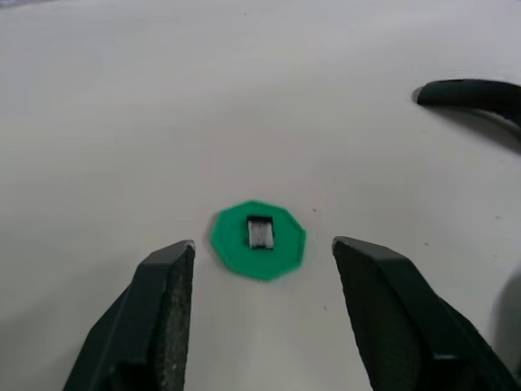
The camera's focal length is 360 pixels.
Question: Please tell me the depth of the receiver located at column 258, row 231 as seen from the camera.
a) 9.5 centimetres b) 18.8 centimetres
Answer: b) 18.8 centimetres

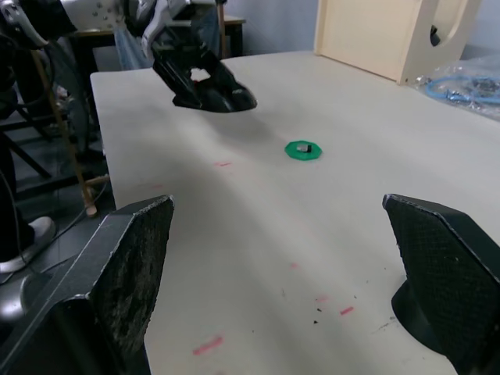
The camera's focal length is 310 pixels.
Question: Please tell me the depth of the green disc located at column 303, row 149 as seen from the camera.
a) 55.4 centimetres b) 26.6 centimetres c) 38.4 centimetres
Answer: c) 38.4 centimetres

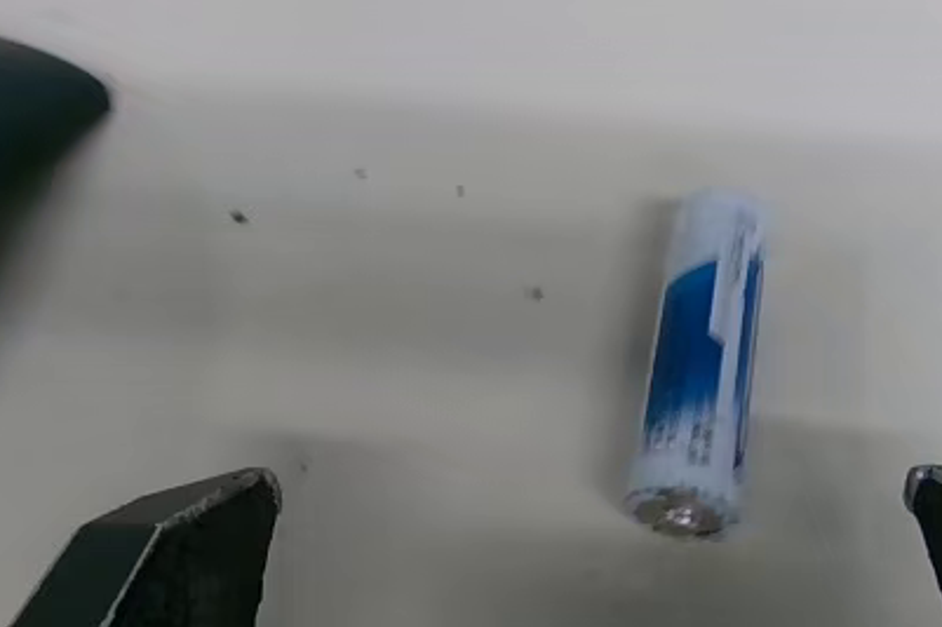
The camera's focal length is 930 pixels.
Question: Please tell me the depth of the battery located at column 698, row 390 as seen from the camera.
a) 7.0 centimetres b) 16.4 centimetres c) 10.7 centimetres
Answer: c) 10.7 centimetres

